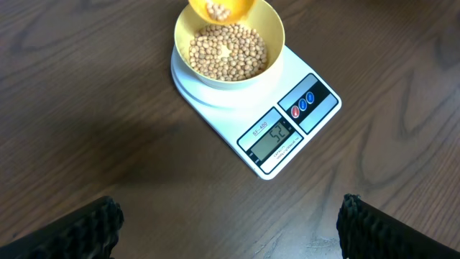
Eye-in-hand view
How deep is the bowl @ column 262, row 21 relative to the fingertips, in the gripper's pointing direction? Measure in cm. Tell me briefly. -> 23.8 cm along the approach axis.
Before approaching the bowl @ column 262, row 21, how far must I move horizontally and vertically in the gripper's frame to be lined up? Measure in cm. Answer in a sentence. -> Move the gripper 3.8 cm to the right and 6.6 cm up.
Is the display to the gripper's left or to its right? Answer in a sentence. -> I'm going with right.
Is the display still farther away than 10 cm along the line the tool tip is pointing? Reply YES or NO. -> YES.
